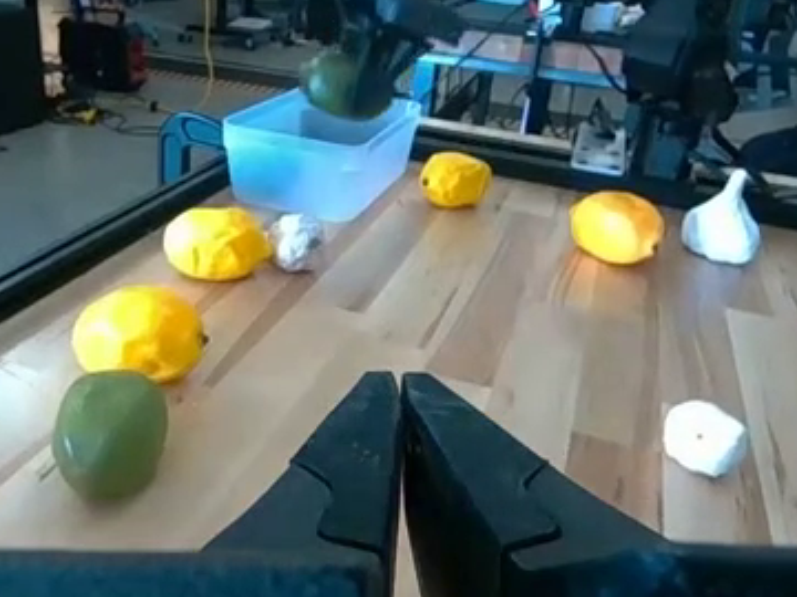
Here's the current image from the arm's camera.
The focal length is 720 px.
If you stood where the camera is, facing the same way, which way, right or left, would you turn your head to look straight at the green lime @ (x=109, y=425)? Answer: left
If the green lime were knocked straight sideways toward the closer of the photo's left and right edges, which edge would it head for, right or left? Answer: left
